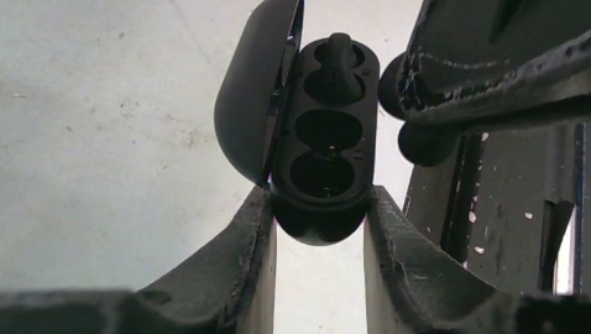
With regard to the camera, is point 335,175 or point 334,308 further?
point 334,308

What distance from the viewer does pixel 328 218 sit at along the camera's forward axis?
119mm

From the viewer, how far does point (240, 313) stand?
7.7 centimetres

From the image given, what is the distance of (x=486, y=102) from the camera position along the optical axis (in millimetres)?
77

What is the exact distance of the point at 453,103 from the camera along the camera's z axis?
8.7cm

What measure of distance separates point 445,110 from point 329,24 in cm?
23.7

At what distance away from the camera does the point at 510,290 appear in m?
0.25

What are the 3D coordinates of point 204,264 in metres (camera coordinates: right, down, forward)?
(-0.015, 0.017, 0.094)

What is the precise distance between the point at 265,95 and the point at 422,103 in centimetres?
3.7

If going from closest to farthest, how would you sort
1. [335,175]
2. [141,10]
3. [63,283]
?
[335,175] → [63,283] → [141,10]

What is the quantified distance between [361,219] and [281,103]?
0.03 meters

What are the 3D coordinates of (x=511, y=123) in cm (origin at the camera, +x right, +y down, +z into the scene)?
(3.8, -0.8, 9.1)

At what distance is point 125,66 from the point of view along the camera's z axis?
0.27m

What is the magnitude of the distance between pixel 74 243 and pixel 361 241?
123 millimetres

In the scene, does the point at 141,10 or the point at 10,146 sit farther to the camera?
the point at 141,10

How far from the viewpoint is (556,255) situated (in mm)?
265

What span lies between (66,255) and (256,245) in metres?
0.15

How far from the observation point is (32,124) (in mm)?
247

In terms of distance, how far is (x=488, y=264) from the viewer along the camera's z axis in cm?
25.5

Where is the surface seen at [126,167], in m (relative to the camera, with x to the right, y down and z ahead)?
(-0.075, 0.000, 0.245)

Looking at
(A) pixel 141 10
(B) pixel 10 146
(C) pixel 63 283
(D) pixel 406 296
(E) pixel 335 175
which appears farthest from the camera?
(A) pixel 141 10

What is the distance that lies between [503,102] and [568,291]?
221 millimetres

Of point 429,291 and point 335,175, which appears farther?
point 335,175
